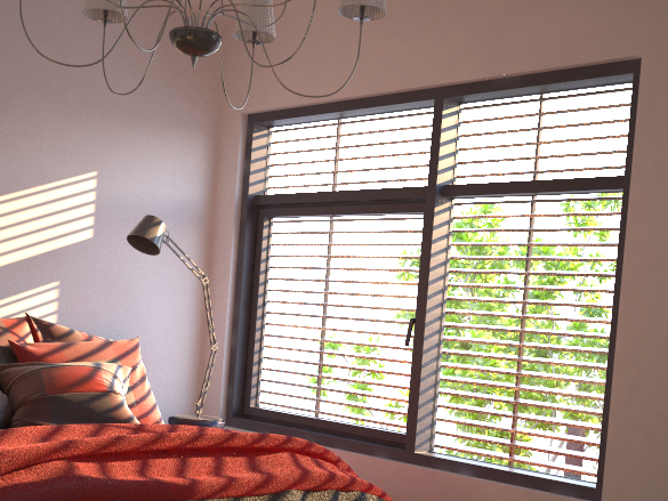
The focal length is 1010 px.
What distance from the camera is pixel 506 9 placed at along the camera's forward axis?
16.4 ft

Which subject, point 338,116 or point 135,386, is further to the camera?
point 338,116

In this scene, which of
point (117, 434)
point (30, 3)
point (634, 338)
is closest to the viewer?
point (117, 434)

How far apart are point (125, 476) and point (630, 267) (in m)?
2.32

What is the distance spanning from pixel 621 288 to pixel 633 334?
210mm

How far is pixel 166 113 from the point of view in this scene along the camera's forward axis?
20.2ft

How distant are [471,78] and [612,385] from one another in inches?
66.3

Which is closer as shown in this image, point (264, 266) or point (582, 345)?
point (582, 345)

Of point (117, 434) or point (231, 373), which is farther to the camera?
point (231, 373)

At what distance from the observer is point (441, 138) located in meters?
5.28

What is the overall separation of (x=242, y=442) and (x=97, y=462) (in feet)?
2.14

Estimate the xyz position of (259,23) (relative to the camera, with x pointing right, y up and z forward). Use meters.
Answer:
(-0.27, 0.81, 3.76)

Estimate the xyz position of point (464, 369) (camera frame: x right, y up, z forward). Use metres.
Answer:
(0.66, -0.61, 5.16)

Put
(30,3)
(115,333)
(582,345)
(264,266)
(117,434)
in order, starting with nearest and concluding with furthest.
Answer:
(117,434) < (582,345) < (30,3) < (115,333) < (264,266)

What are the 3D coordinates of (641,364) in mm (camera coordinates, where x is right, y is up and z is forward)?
(1298, -485, 4306)

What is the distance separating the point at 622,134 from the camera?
4695 millimetres

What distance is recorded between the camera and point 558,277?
4.84 m

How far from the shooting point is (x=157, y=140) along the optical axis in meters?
6.11

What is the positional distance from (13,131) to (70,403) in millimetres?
1706

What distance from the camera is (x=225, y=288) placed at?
6.28 m

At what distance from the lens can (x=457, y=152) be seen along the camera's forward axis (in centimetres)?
535

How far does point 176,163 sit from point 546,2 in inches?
95.9

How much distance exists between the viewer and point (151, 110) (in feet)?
20.0
